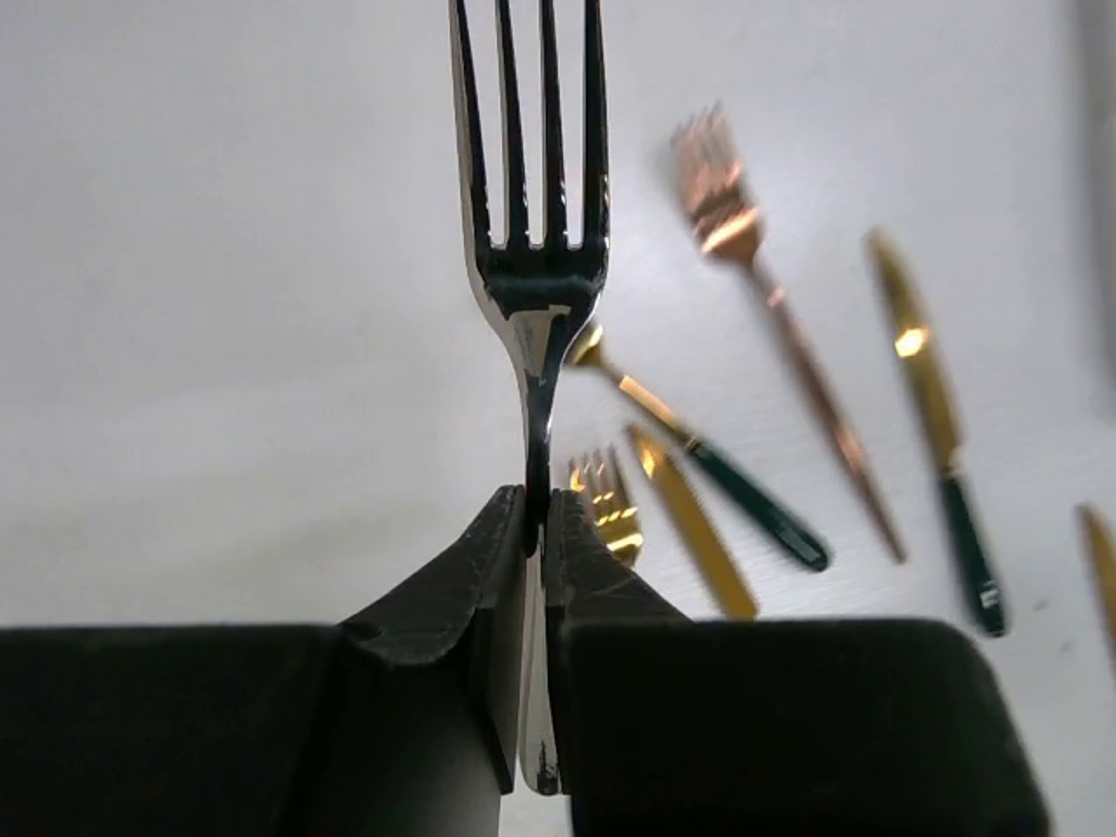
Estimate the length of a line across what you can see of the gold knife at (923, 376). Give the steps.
Actual size ≈ 19.6 cm
Endpoints: (883, 235), (998, 635)
Size in pixels = √((998 - 883)² + (635 - 235)²) = 416 px
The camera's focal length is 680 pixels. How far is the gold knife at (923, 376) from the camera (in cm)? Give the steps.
Depth = focal length · actual size / size in pixels = 680 · 19.6 / 416 = 32.0 cm
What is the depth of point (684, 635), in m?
0.034
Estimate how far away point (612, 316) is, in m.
0.286
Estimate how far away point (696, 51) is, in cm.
28.0
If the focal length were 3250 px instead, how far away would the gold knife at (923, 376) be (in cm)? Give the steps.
Depth = focal length · actual size / size in pixels = 3250 · 19.6 / 416 = 153.1 cm
